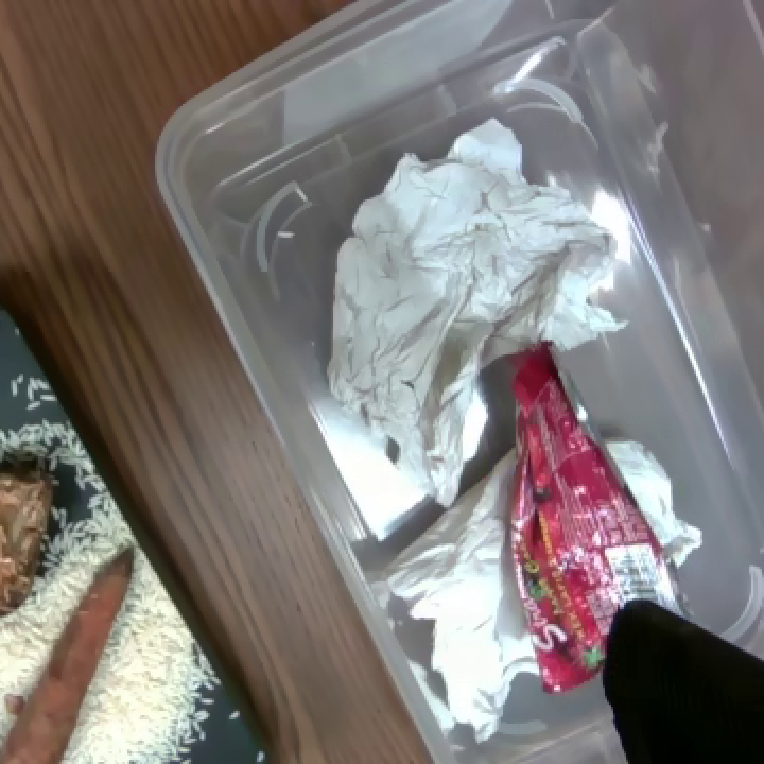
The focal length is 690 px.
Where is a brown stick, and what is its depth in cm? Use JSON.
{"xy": [45, 728], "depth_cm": 28.7}
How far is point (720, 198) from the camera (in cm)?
27.9
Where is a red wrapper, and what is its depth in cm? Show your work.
Location: (582, 540)
Edges: (513, 529), (632, 499)
Span in pixels = sqrt((632 - 513)^2 + (529 - 499)^2) = 123 px
Real span ≈ 4.7 cm
Distance = focal length * real span / span in pixels = 690 * 4.7 / 123 = 26.4 cm
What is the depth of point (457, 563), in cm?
28.1
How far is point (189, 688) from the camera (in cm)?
31.3
